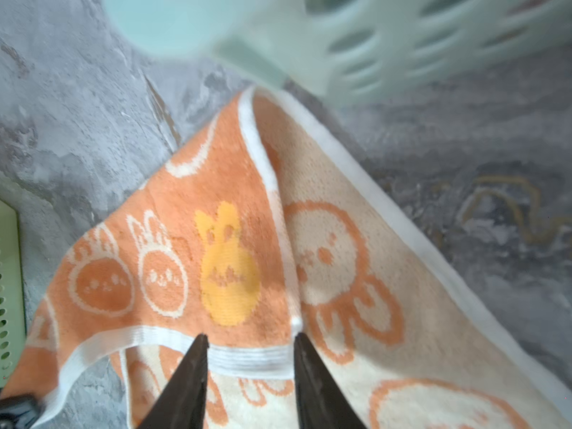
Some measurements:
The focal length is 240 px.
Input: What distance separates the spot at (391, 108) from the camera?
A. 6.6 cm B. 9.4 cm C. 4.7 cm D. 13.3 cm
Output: B
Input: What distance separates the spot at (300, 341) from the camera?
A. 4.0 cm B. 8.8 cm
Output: B
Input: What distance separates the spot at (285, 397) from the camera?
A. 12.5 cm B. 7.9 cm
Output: A
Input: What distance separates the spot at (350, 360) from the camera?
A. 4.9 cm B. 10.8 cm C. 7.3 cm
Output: B
